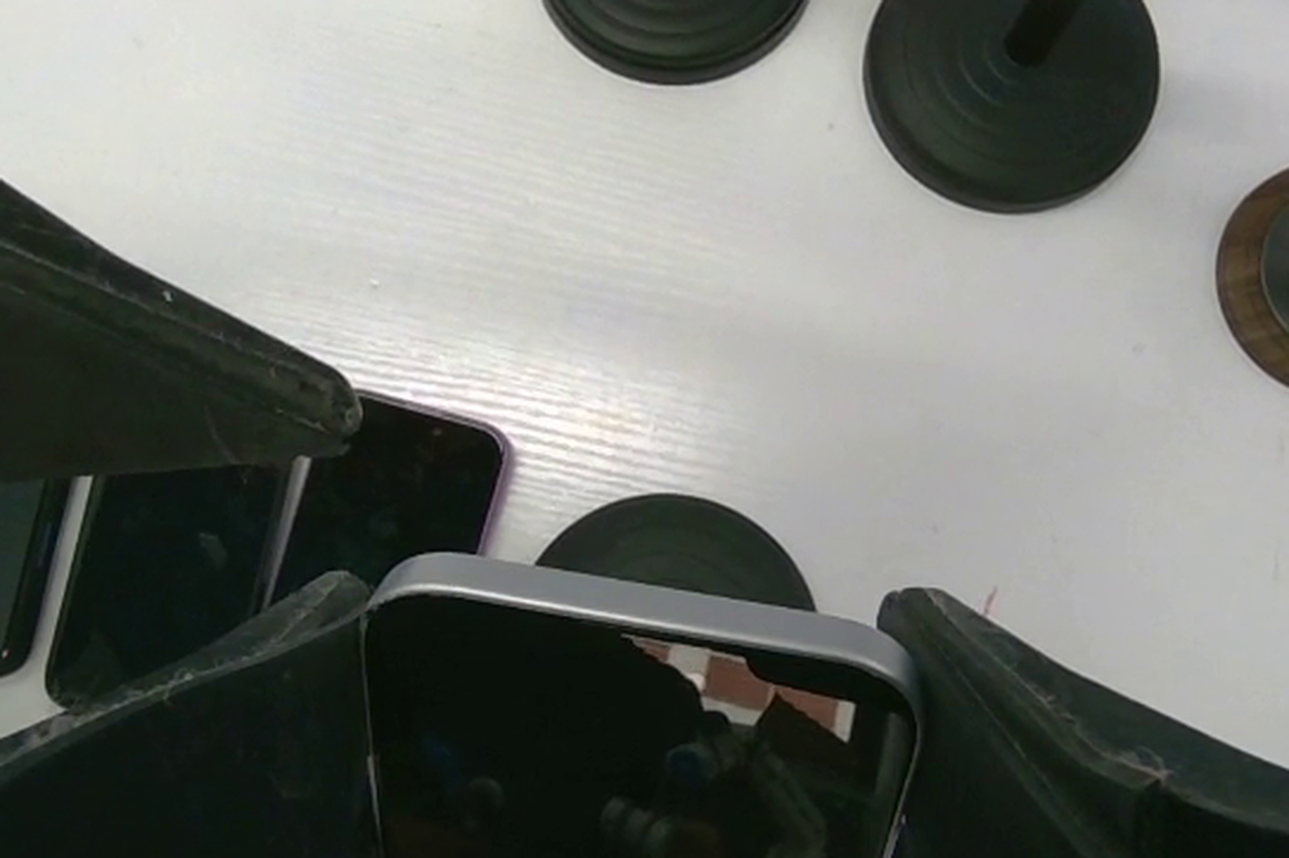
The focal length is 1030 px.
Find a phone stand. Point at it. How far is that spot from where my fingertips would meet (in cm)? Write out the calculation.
Where the fingertips would meet: at (633, 600), depth ≈ 14.9 cm
Phone stand: at (1010, 39), depth ≈ 37.7 cm
Ahead = object depth − fingertip depth = 37.7 − 14.9 = 22.8 cm
Right of the fingertips ≈ 13.6 cm
Down from the fingertips ≈ -18.0 cm
Distance = √(ahead² + right² + down²) = √(22.8² + 13.6² + (-18.0)²) = 32.1 cm
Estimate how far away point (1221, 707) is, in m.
0.374
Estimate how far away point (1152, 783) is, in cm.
7.5
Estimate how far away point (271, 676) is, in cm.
10.2
